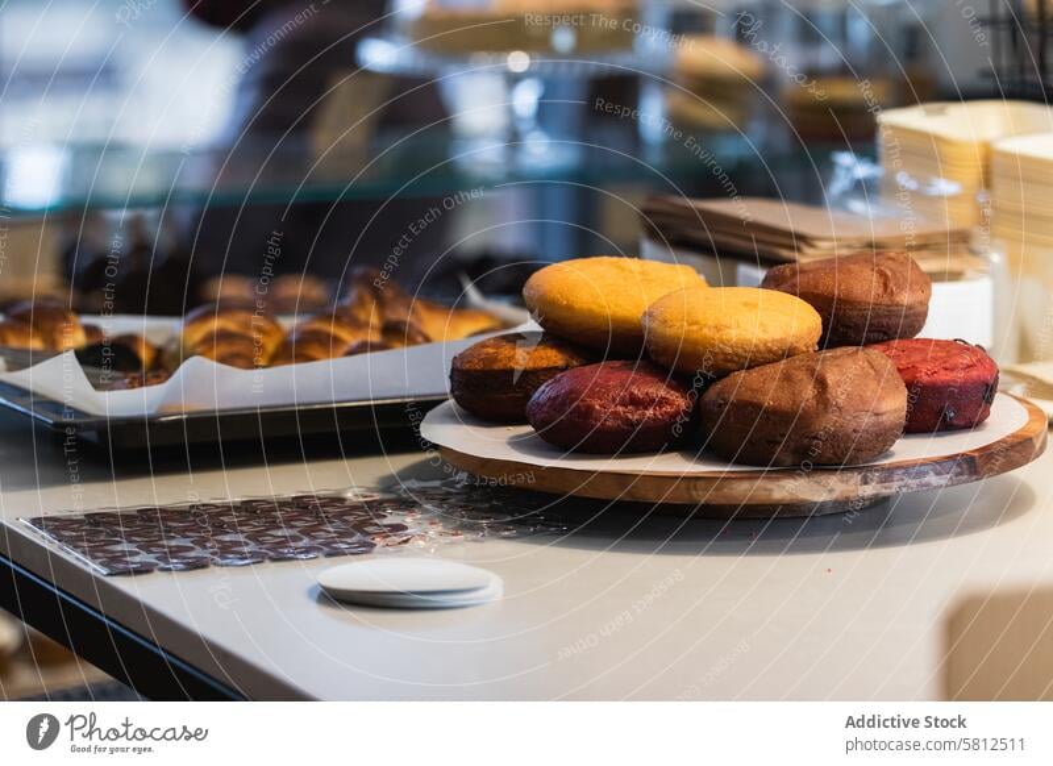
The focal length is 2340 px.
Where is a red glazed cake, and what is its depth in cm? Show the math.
Location: (612, 408)
Opposite edges: (527, 411), (694, 406)
Span in the image = √((694 − 527)² + (411 − 406)²) = 167 px
Actual span ≈ 8.0 cm
Depth = focal length × actual span / span in the image = 2340 × 8.0 / 167 = 112.1 cm
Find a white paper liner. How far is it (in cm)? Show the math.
Location: (683, 462)
Opposite edges: (431, 441), (1026, 420)
Span in the image = √((1026 − 431)² + (441 − 420)²) = 595 px
Actual span ≈ 29.2 cm
Depth = focal length × actual span / span in the image = 2340 × 29.2 / 595 = 114.8 cm
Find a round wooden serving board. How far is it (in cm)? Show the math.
Location: (743, 483)
Opposite edges: (442, 457), (1043, 446)
Span in the image = √((1043 − 442)² + (457 − 446)²) = 601 px
Actual span ≈ 28.5 cm
Depth = focal length × actual span / span in the image = 2340 × 28.5 / 601 = 111.0 cm
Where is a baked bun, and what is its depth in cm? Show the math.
Location: (808, 409)
Opposite edges: (703, 423), (906, 399)
Span in the image = √((906 − 703)² + (423 − 399)²) = 204 px
Actual span ≈ 9.5 cm
Depth = focal length × actual span / span in the image = 2340 × 9.5 / 204 = 109.0 cm
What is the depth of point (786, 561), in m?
1.085
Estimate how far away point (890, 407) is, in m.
1.093
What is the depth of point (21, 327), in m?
1.486
